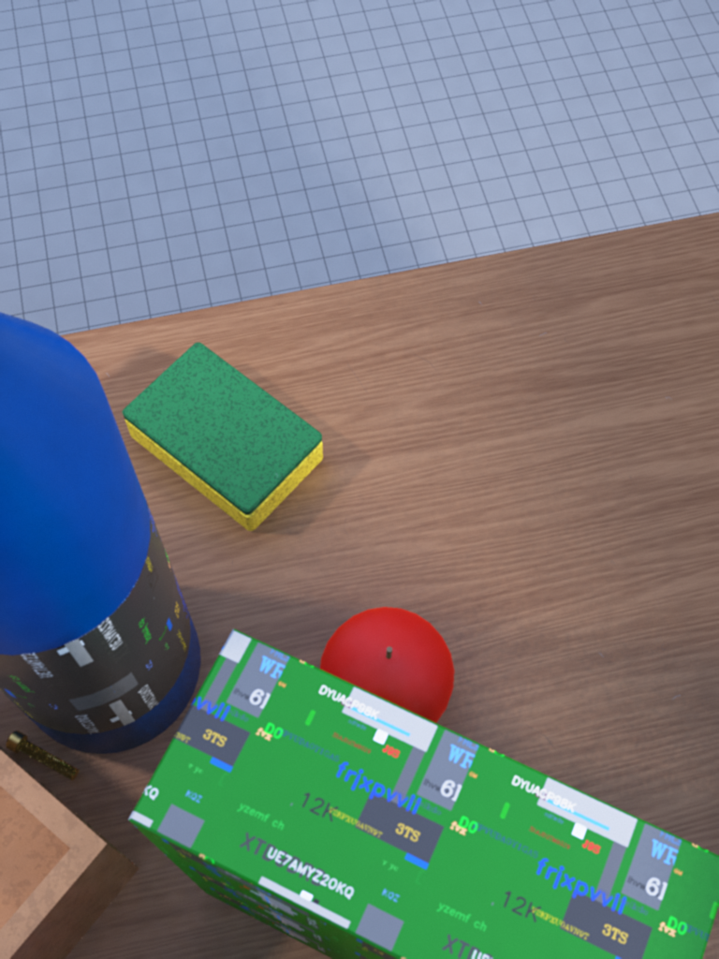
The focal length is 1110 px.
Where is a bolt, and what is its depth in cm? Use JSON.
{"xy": [39, 755], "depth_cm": 51.6}
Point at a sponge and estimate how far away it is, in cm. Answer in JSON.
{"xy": [224, 435], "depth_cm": 56.8}
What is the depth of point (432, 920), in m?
0.31
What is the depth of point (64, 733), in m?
0.49
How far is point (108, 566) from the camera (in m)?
0.36
